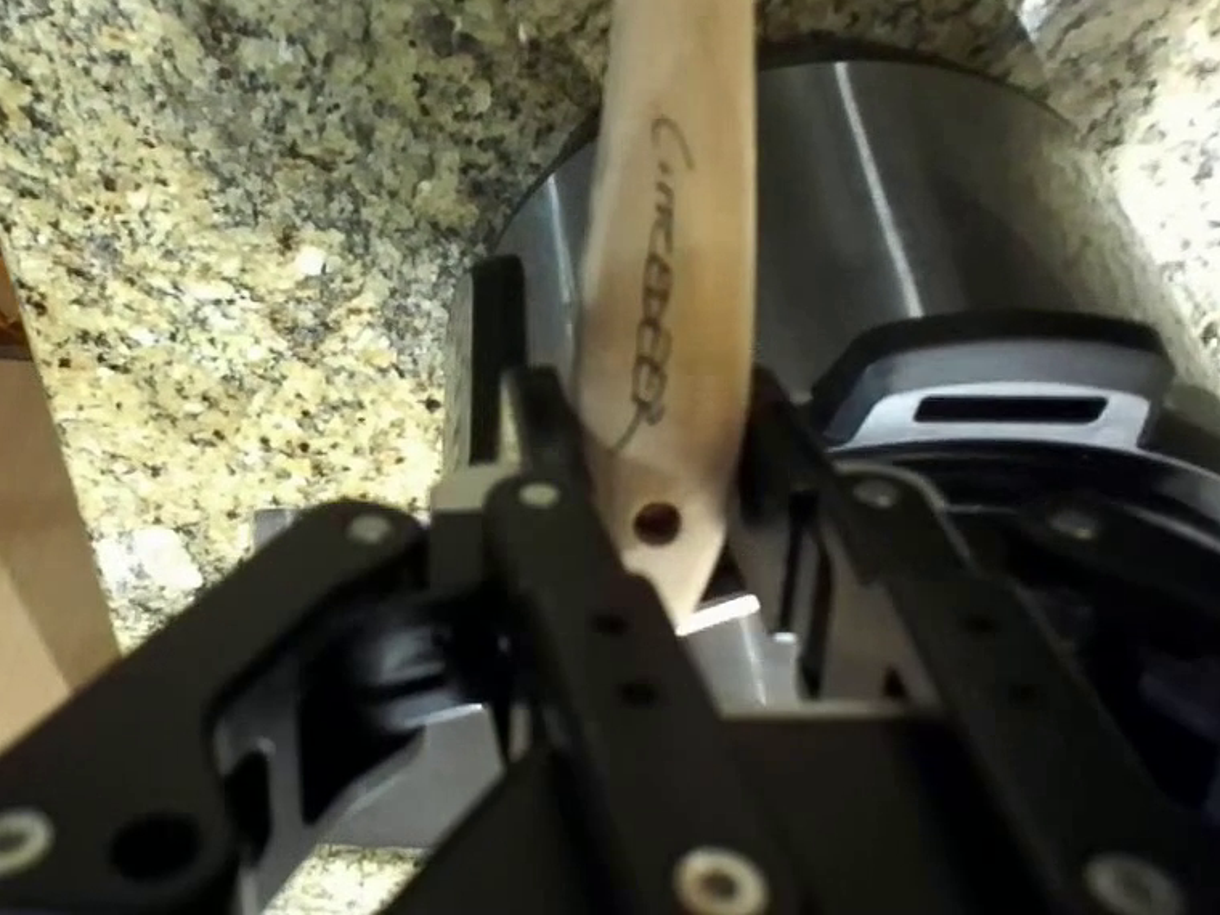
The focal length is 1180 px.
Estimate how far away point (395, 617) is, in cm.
11.6
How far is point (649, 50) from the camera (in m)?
0.150
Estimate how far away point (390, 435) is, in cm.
59.2
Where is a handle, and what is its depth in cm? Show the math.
Position in the image: (662, 358)
Opposite edges: (593, 185), (755, 193)
Size in pixels = √((755 - 593)² + (193 - 185)²) = 162 px
Real size ≈ 2.1 cm
Depth = focal length × real size / size in pixels = 1180 × 2.1 / 162 = 15.3 cm
